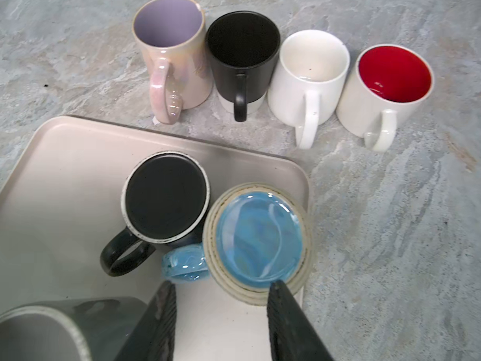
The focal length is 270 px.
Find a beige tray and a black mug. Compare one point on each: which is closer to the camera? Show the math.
Beige tray: pixel (30, 259), depth ≈ 30.7 cm
Black mug: pixel (243, 39), depth ≈ 35.7 cm
Compare the depths: 30.7 < 35.7
Closer: beige tray
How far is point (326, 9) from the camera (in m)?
0.489
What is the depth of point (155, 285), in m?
0.290
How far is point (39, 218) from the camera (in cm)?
32.8
